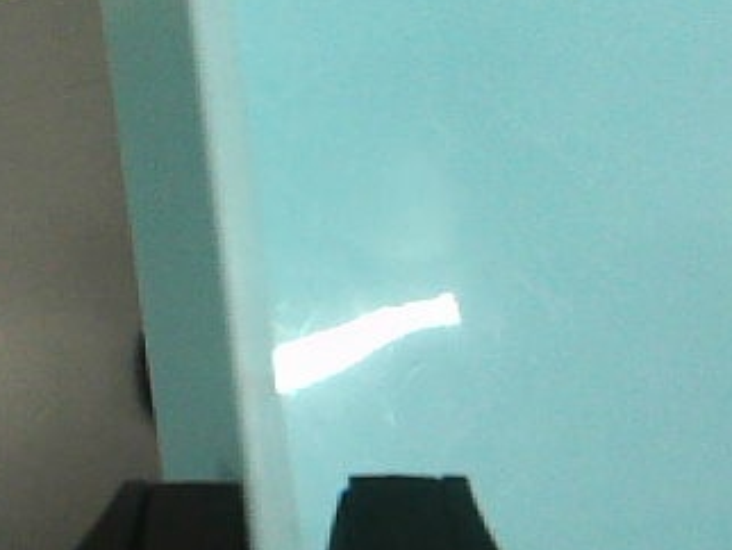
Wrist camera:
(1) Find the depth of the spot at pixel column 255, row 98. [inches] Answer in a sentence.
Solution: From the lens, the spot at pixel column 255, row 98 is about 8.4 inches away.
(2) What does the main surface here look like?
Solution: Smooth, glossy and pale turquoise
(3) Let me know the depth of the spot at pixel column 180, row 257. [inches] Answer in a sentence.
Solution: The camera sees the spot at pixel column 180, row 257 at a depth of 5.2 inches.
(4) The spot at pixel column 710, row 35 — depth in inches? Answer in a sentence.
Solution: In camera coordinates, the spot at pixel column 710, row 35 has a depth of 9.7 inches.
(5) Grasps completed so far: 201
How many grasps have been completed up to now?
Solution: So far, 201 grasps have been completed.
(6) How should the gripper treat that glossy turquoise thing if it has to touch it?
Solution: Approach slowly and press lightly so the smooth finish doesn't get scratched.
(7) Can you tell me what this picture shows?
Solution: It's a close view of a shiny turquoise surface with a raised pale edge, a bright white glare on it, a grey-brown area to the left, and dark gripper fingers at the bottom.
(8) How far away does the point at column 596, row 305 sit from the point where this was shot in inches? Answer in a sentence.
Solution: The point at column 596, row 305 lies at roughly 8.8 inches from the camera.
